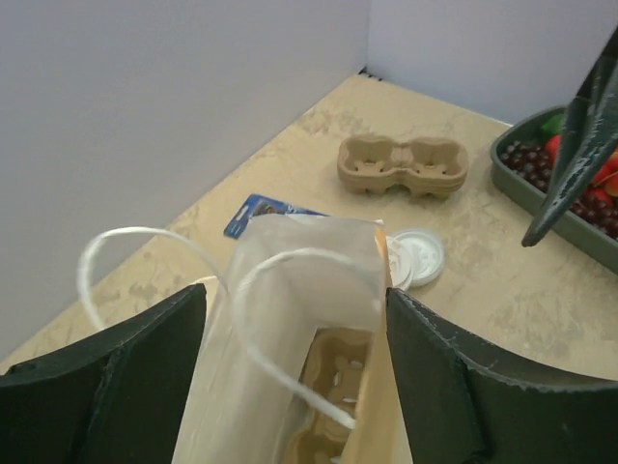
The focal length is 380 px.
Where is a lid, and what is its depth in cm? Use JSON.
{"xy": [426, 246], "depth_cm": 57.7}
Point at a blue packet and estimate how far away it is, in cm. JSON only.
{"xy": [258, 205], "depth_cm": 67.7}
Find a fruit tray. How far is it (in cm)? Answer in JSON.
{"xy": [591, 231], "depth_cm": 53.6}
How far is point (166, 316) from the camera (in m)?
0.109
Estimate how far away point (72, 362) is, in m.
0.076
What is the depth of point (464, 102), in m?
0.870
